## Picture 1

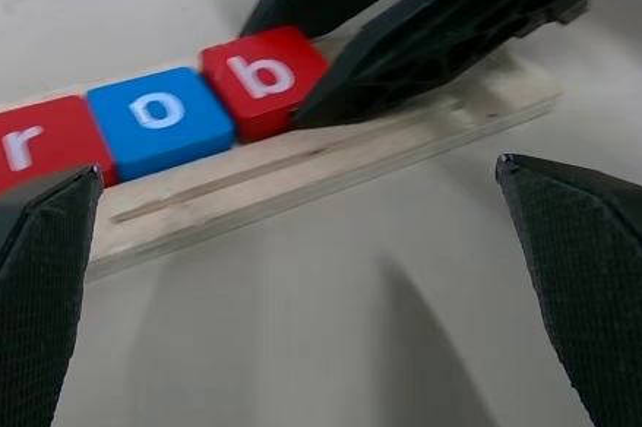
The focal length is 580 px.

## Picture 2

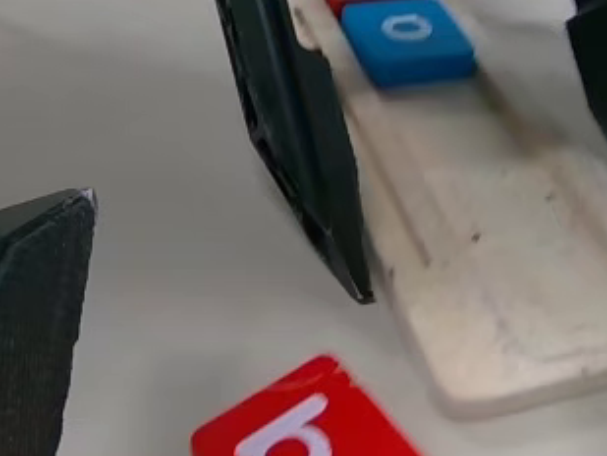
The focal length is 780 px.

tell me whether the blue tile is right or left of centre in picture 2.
Right
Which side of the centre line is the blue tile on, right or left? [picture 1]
Left
